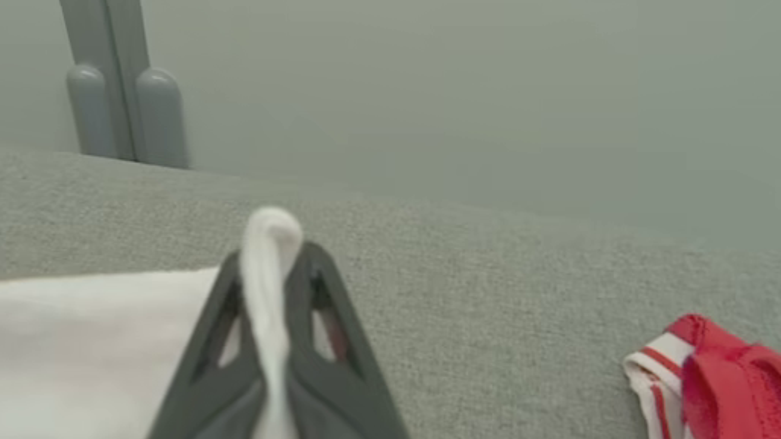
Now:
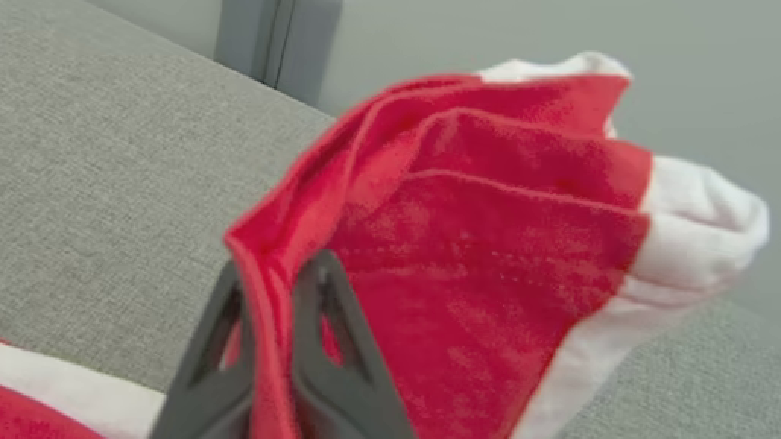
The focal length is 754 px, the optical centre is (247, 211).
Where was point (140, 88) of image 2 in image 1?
out of view
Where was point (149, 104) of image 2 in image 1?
out of view
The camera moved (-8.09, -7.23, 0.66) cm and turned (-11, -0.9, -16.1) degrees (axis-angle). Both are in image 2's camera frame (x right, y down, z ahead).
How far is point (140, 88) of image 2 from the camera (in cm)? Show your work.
Same point in image 1: out of view, so can't triangulate
Depth ≈ 34.5 cm
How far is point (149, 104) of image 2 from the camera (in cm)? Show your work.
Same point in image 1: out of view, so can't triangulate
Depth ≈ 33.8 cm
